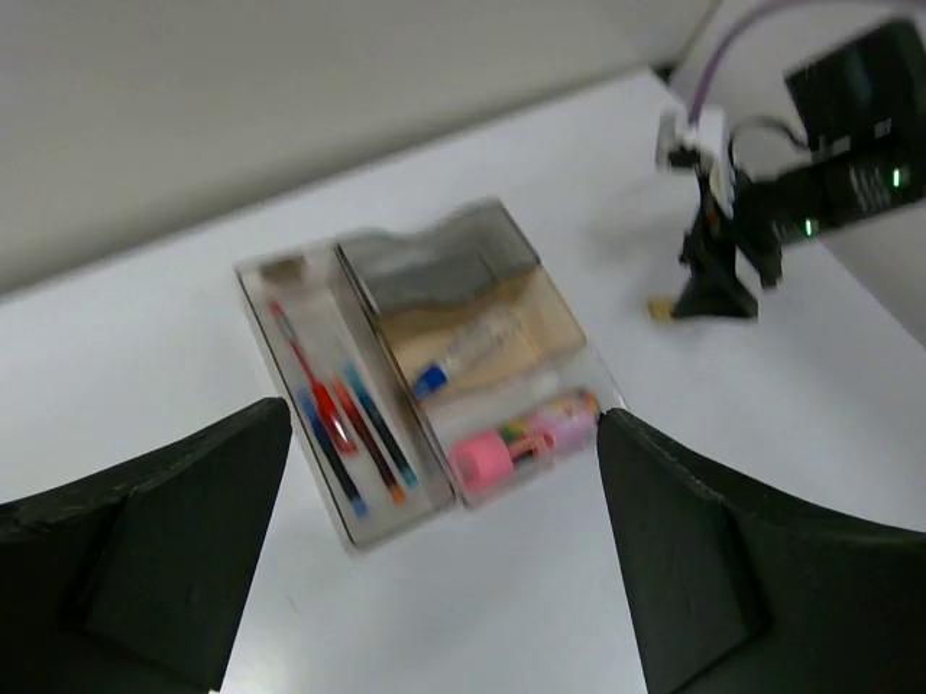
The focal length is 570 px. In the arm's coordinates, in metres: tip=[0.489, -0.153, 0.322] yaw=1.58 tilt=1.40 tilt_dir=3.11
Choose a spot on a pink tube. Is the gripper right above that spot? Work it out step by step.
Pink tube: at (514, 448)
Spot straight below the gripper: (352, 575)
Error right in the image ≈ 0.111 m
Error up in the image ≈ 0.091 m
Image right, in the arm's axes = (cos(yaw), sin(yaw)) = (cos(1.58), sin(1.58)) = (-0.009, 1.000)
Image up, in the arm's axes = (-sin(yaw), cos(yaw)) = (-1.000, -0.009)
Move = error right × image right + error up × image up = 0.111 × (-0.009, 1.000) + 0.091 × (-1.000, -0.009) = (-0.092, 0.110) m
New position = tip + move = (0.489, -0.153) + (-0.092, 0.110) = (0.397, -0.043) m
Distance to move = √((-0.092)² + 0.110²) = 0.143 m
Lined up (within 0.02 m)? 0.143 ≥ 0.02, so no
